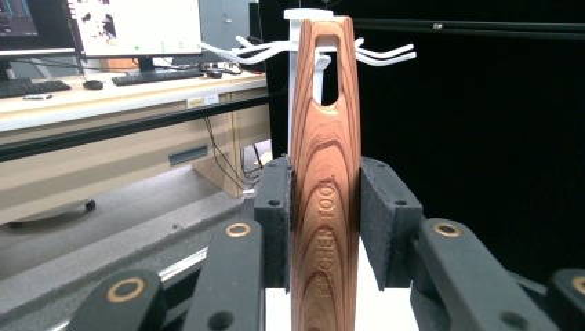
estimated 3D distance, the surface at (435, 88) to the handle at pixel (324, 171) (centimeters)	113.4
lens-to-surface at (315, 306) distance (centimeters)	10.1
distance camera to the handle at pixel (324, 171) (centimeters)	9.5
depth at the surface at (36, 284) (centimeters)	132.1
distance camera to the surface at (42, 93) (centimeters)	125.2
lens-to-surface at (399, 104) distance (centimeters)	118.8
